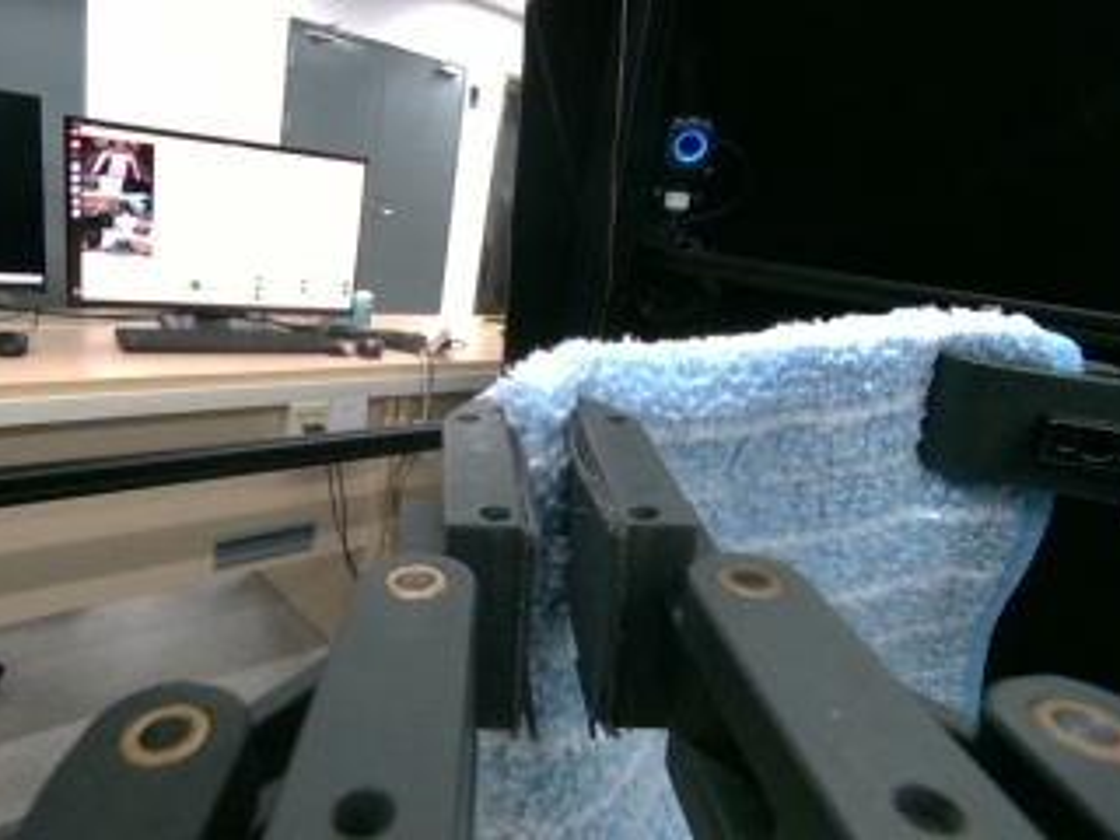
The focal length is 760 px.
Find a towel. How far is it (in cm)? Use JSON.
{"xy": [778, 411], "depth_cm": 14.9}
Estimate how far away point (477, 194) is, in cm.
521.3
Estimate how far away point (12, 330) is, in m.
1.389
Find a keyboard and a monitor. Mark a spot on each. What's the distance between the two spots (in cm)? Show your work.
Keyboard: pixel (141, 341), depth ≈ 142.0 cm
Monitor: pixel (215, 218), depth ≈ 158.1 cm
Offset in the image plane ≈ 28.6 cm
Depth offset = 158.1 - 142.0 = 16.1 cm
Straight-line distance = √(offset in the image plane² + depth offset²) = √(28.6² + 16.1²) = 32.8 cm
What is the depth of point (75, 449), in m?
1.191
